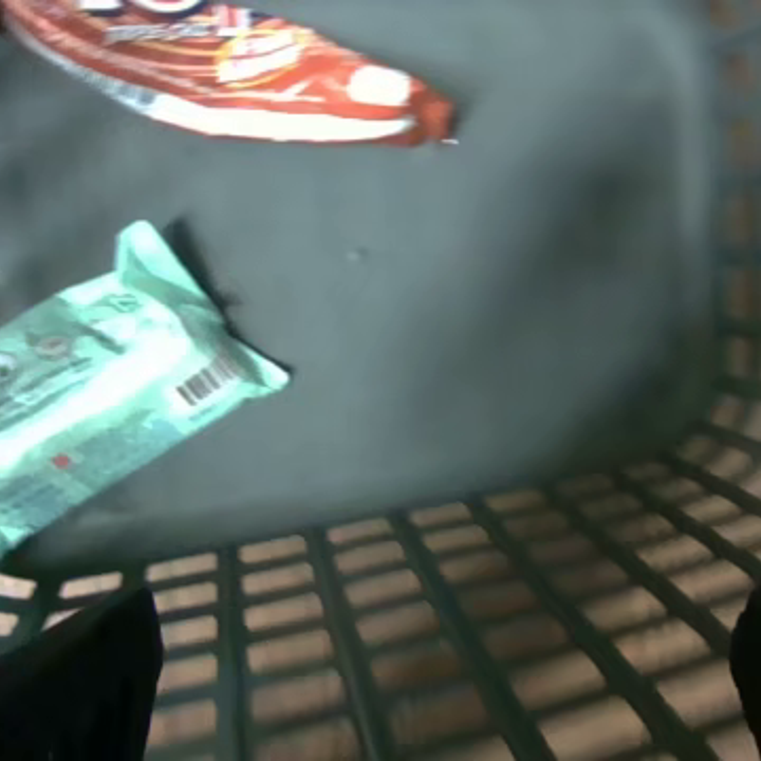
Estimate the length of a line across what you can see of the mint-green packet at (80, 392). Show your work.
Actual size ~ 7.0 cm
Opposite edges: (27, 313), (133, 471)
Size in the image = sqrt((133 - 27)**2 + (471 - 313)**2) = 190 px
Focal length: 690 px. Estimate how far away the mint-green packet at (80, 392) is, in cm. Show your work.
Distance = focal length * actual size / size in the image = 690 * 7.0 / 190 = 25.4 cm
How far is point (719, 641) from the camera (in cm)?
21.6
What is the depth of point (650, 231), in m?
0.338
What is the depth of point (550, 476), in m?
0.335
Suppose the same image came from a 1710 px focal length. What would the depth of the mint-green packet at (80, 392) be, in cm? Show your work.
Distance = focal length * actual size / size in the image = 1710 * 7.0 / 190 = 63.0 cm
